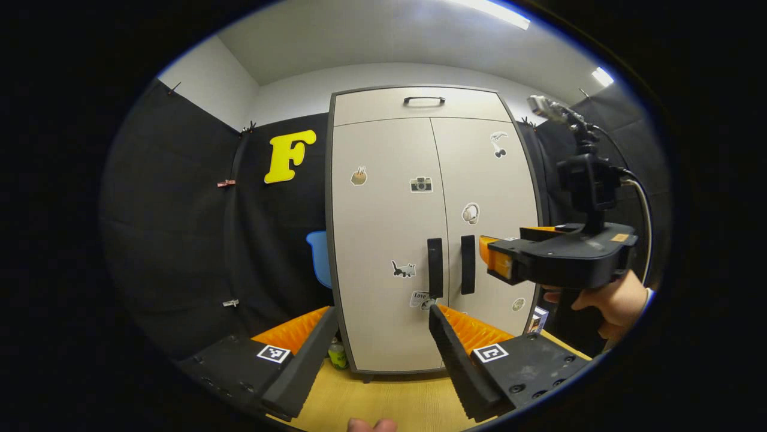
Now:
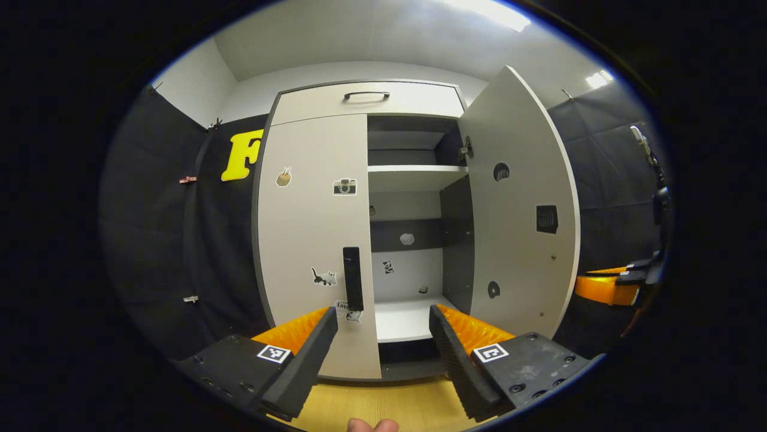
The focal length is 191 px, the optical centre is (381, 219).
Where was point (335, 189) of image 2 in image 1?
[413, 187]
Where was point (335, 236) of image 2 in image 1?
[415, 230]
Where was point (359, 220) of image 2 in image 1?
[437, 215]
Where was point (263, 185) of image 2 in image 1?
[336, 184]
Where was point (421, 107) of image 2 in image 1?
[473, 112]
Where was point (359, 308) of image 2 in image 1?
[437, 296]
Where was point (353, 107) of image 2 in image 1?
[414, 110]
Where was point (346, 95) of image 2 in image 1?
[406, 99]
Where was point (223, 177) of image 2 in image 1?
[266, 180]
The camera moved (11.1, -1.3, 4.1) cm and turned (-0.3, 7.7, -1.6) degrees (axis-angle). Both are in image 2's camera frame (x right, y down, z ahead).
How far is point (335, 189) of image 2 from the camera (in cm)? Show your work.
In image 1: (413, 187)
Lens distortion: small
With the camera's turn undone = (413, 187) rotated by (0.3, -7.7, 1.6) degrees = (388, 187)
Parallax in x = 388 - 335 = 53 px
Pixels from centre = 388 - 381 = 7 px
Depth = (focal length · move right - pixels from centre · move ahead) / parallax = (191 · 11.1 - 7 · 4.1) / 53 = (2120.1 - 28.7) / 53 = 2091.4 / 53 = 39.5 cm
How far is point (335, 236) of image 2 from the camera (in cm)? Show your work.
In image 1: (415, 230)
Lens distortion: small
With the camera's turn undone = (415, 230) rotated by (0.3, -7.7, 1.6) degrees = (389, 229)
Parallax in x = 389 - 335 = 54 px
Pixels from centre = 389 - 381 = 8 px
Depth = (focal length · move right - pixels from centre · move ahead) / parallax = (191 · 11.1 - 8 · 4.1) / 54 = (2120.1 - 32.8) / 54 = 2087.3 / 54 = 38.7 cm
